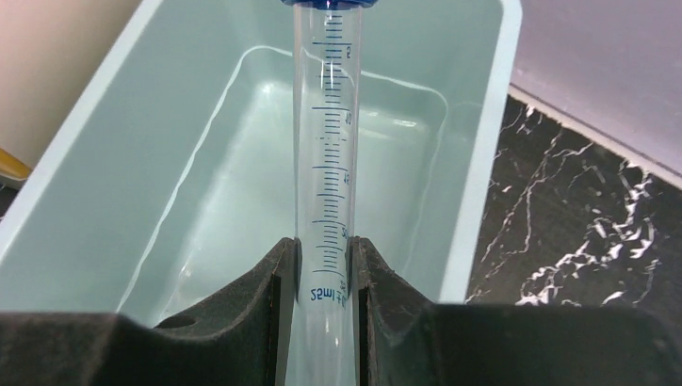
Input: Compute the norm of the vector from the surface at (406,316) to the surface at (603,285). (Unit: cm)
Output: 32.1 cm
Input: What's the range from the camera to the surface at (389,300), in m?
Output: 0.085 m
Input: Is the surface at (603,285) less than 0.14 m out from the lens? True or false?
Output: false
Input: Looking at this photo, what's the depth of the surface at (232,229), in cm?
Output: 33.3 cm
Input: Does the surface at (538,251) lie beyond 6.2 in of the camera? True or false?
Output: true
